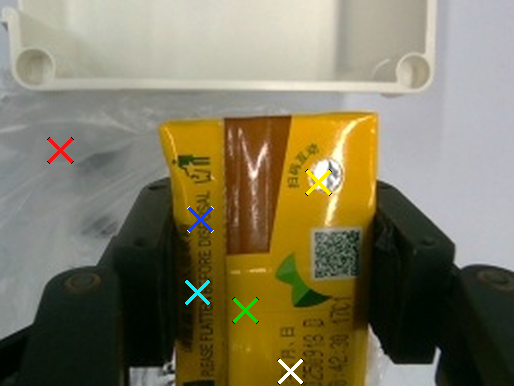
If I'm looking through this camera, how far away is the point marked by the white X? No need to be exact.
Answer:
89mm
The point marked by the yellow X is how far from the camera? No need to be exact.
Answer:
84mm
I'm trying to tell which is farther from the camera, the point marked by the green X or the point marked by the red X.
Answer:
the point marked by the red X
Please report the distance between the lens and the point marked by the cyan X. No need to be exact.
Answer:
87mm
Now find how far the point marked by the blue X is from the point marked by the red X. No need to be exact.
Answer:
149mm
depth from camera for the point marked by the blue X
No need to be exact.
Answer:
84mm
